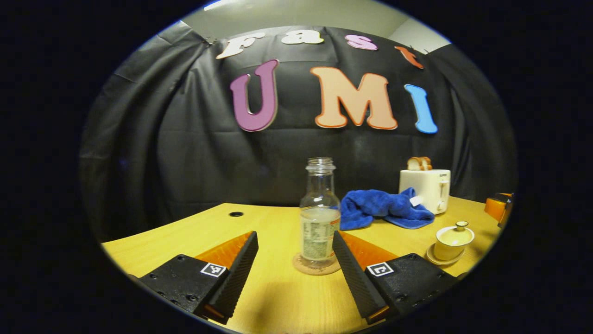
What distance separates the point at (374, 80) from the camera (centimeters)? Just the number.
45.7
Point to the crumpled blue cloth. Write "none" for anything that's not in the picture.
(382, 208)
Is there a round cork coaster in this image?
Yep.
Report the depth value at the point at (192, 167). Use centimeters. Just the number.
54.9
